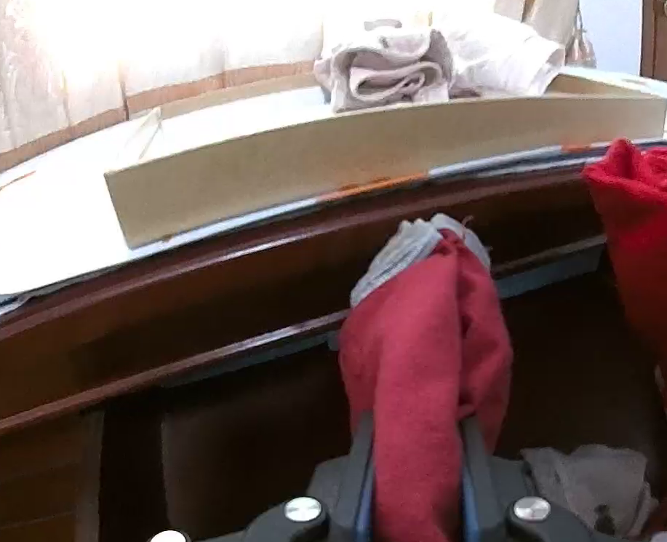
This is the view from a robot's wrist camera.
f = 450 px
1. Determine whether the point at (182, 33) is located at a distance greater than 0.4m from the camera. Return a boolean.
true
2. The point at (445, 473) and the point at (297, 56): which of them is farther from the lens?
the point at (297, 56)
3. How far off is the point at (248, 182) from the point at (241, 324)?
~0.053m
4. How far off is the point at (241, 324) from whoever took this picture?
~0.169m
